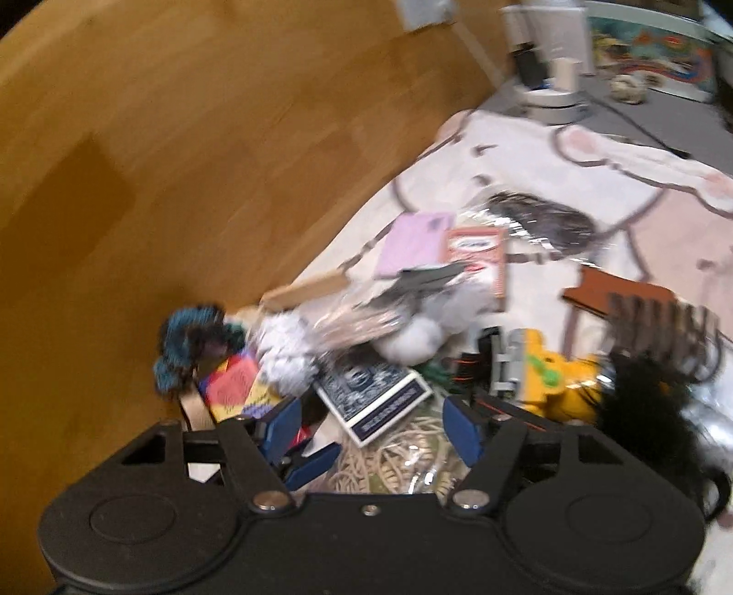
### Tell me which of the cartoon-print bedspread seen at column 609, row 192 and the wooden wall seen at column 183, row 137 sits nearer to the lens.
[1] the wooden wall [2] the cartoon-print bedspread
1

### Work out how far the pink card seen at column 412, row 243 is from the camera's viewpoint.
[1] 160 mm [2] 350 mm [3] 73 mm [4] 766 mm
2

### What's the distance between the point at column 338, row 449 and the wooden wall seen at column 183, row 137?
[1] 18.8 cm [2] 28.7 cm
2

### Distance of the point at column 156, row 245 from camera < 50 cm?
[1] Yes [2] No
1

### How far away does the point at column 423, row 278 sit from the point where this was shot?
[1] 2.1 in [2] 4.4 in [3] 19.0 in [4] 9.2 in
4

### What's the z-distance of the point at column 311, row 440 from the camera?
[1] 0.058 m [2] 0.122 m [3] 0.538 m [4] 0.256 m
4

